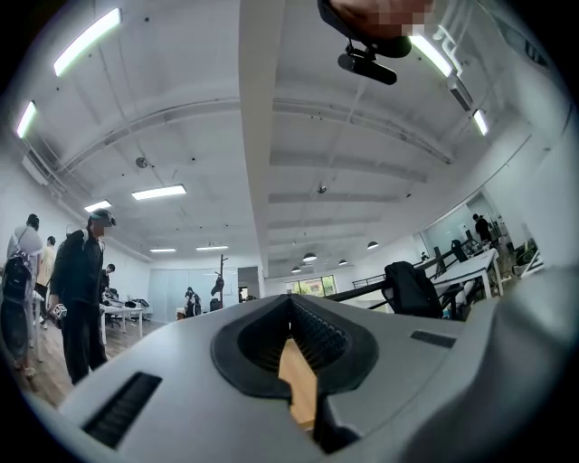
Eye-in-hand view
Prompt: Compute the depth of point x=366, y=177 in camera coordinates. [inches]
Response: Looks like 127.9 in.

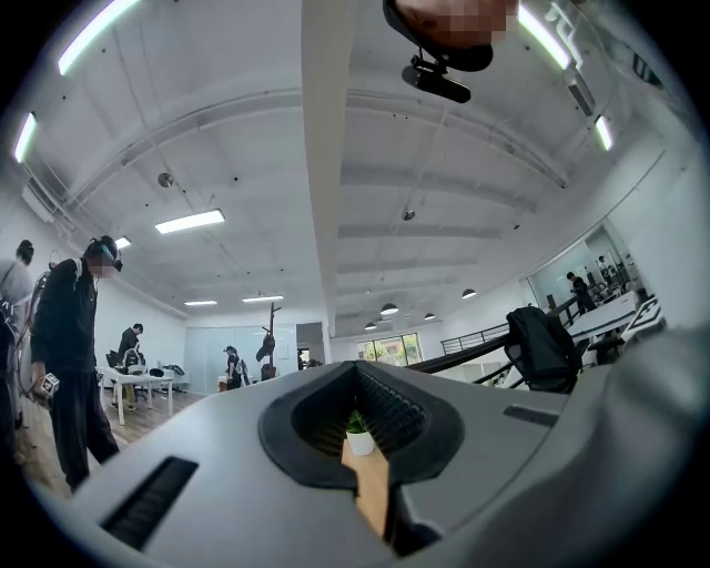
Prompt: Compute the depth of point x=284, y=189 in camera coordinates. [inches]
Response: Looks like 87.0 in.

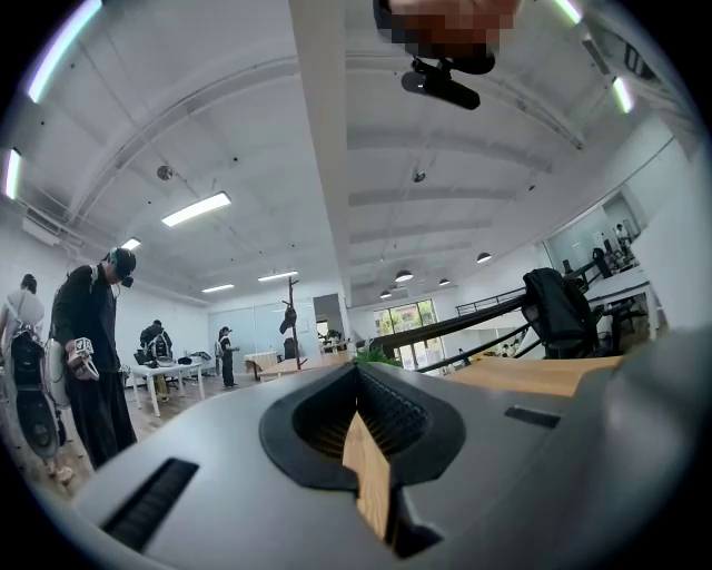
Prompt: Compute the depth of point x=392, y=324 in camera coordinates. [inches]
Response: Looks like 225.0 in.

